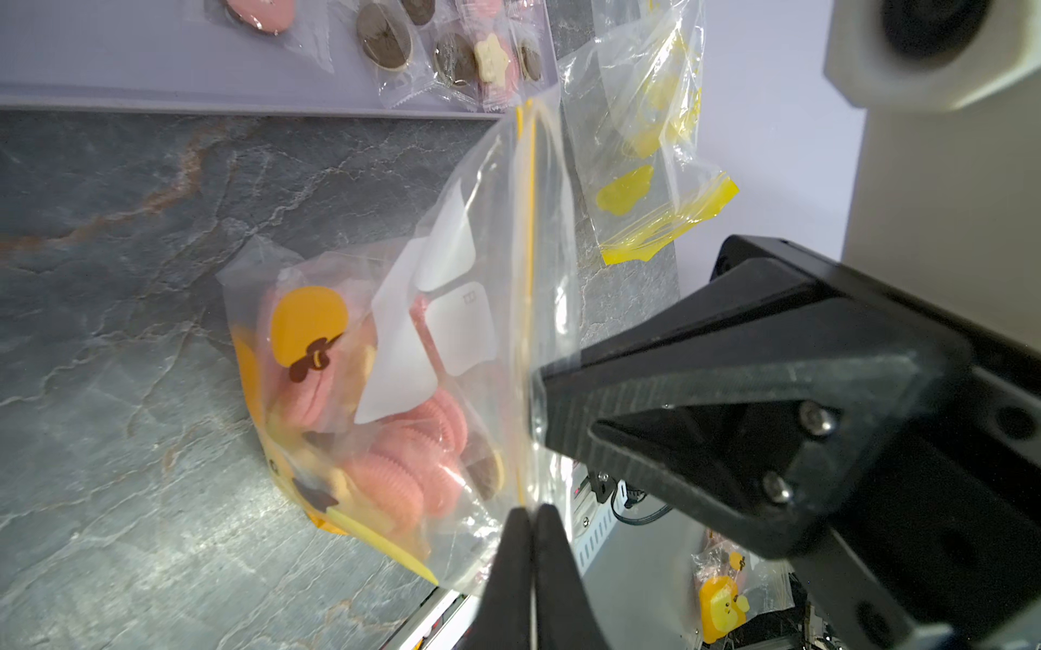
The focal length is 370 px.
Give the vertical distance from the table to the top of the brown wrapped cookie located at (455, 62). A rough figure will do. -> about 17 millimeters
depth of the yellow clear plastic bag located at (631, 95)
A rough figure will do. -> about 348 millimeters
